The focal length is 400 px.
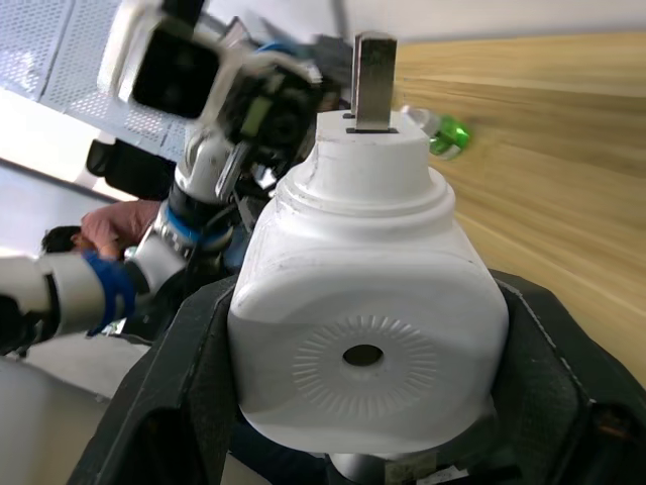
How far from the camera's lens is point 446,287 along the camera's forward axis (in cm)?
7.0

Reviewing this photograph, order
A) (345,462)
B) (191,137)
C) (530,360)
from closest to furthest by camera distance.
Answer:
(530,360), (191,137), (345,462)

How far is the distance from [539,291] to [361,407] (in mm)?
45

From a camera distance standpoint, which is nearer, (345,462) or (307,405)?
(307,405)

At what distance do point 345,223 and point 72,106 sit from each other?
1383 millimetres

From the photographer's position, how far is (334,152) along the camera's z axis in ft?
0.235

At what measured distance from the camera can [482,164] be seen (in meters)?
0.400

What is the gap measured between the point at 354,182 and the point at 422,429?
0.193ft

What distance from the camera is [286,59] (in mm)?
204

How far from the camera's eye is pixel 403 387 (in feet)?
0.275

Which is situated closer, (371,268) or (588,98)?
(371,268)

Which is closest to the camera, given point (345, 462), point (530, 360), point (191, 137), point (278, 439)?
point (530, 360)

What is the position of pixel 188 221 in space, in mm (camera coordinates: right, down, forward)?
(-116, -18, 335)

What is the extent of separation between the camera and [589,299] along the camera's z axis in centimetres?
27.5

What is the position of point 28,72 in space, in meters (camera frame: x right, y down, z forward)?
(-0.835, -0.485, 1.094)

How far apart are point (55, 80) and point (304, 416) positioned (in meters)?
1.384

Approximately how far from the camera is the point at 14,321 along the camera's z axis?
0.883ft

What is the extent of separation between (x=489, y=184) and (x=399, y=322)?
35.0cm

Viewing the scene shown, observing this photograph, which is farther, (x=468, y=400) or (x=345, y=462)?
(x=345, y=462)

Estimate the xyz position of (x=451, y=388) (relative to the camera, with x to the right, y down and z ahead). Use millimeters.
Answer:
(27, 30, 83)

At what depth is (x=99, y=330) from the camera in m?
0.325

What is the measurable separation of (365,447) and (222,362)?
42mm

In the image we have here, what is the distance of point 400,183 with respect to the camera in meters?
0.072
